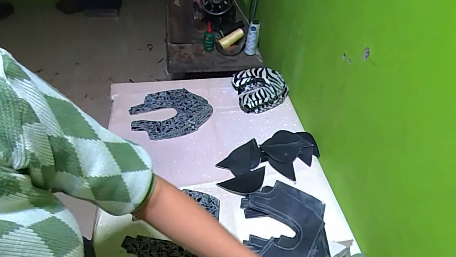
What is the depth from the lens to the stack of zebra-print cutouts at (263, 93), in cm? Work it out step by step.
Edge pixels: (233, 87), (288, 87)
Real size across the line of sight ≈ 19.0 cm
Size in pixels = 288 - 233 = 55 px
Focal length ≈ 260 px
Depth = focal length × real size / size in pixels = 260 × 19.0 / 55 = 89.8 cm
